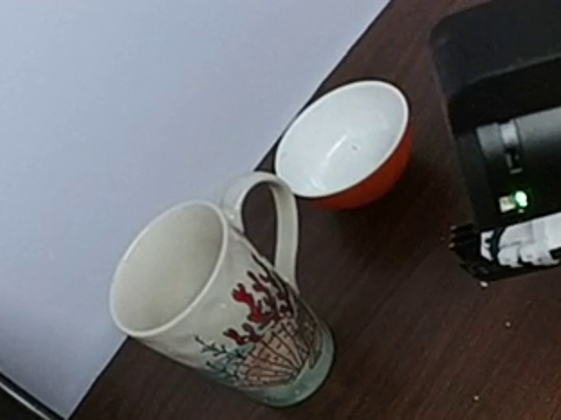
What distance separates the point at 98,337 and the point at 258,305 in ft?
0.885

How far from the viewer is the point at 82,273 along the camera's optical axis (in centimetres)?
53.6

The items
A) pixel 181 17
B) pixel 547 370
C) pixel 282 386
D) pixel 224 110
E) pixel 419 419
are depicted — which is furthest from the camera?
pixel 224 110

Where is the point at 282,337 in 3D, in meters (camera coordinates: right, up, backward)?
(0.000, -0.079, -0.371)

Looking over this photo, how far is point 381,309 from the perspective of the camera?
16.55 inches

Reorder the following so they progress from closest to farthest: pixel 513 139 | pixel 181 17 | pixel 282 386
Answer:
pixel 513 139
pixel 282 386
pixel 181 17

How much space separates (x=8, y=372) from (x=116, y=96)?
27.0 centimetres

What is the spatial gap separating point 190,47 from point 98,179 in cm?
14.7

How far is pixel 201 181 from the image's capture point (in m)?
0.588

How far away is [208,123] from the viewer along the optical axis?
0.576 metres

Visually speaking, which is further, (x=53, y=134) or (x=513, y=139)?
(x=53, y=134)

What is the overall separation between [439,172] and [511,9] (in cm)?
31.0

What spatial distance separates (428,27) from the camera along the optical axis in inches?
23.35

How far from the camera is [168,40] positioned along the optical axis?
0.531 m

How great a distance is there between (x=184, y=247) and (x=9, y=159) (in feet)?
0.645

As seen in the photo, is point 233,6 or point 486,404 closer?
point 486,404

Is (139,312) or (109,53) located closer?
(139,312)

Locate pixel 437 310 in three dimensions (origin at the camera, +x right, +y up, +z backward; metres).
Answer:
(0.104, -0.069, -0.393)

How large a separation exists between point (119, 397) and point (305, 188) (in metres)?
0.253

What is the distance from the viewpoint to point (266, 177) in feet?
1.284

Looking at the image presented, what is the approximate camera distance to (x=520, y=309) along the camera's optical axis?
357 millimetres

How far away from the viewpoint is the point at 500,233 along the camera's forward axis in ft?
0.865

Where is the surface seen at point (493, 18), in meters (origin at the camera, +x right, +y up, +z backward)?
(0.062, 0.056, -0.165)
